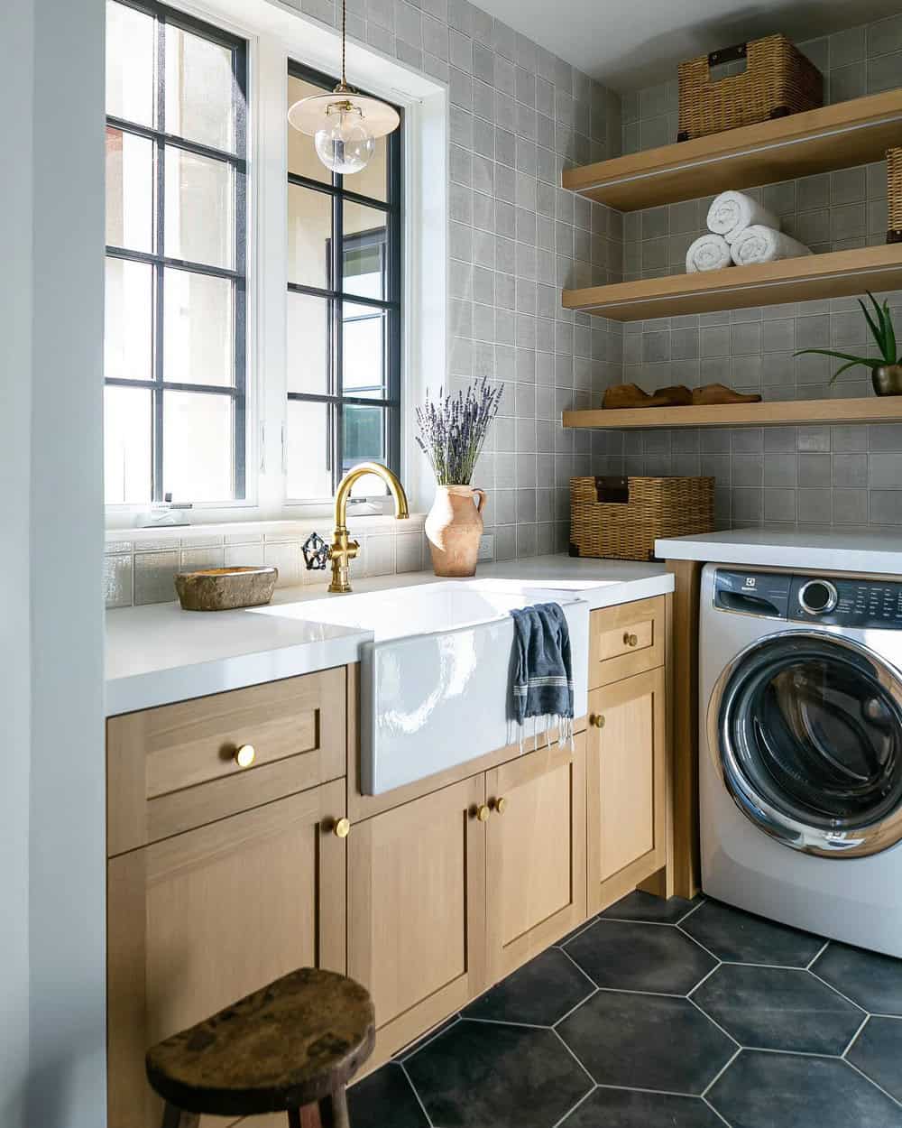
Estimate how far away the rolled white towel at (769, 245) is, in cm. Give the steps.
Opposite edges: (731, 259), (808, 248)
True span ≈ 23.6 cm
Span in pixels = √((808 − 731)² + (259 − 248)²) = 78 px
Focal length ≈ 930 px
Distance = focal length × true span ÷ span in pixels = 930 × 23.6 ÷ 78 = 281.4 cm
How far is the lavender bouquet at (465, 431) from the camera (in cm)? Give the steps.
Opposite edges: (483, 376), (442, 486)
True span ≈ 33.0 cm
Span in pixels = √((483 − 442)² + (486 − 376)²) = 117 px
Distance = focal length × true span ÷ span in pixels = 930 × 33.0 ÷ 117 = 262.3 cm
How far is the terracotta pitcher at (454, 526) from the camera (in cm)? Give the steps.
Opposite edges: (457, 485), (449, 577)
True span ≈ 25.3 cm
Span in pixels = √((457 − 449)² + (577 − 485)²) = 92 px
Distance = focal length × true span ÷ span in pixels = 930 × 25.3 ÷ 92 = 255.8 cm
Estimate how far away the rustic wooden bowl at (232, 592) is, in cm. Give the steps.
Opposite edges: (175, 588), (277, 579)
True span ≈ 21.8 cm
Span in pixels = √((277 − 175)² + (588 − 579)²) = 102 px
Distance = focal length × true span ÷ span in pixels = 930 × 21.8 ÷ 102 = 198.8 cm
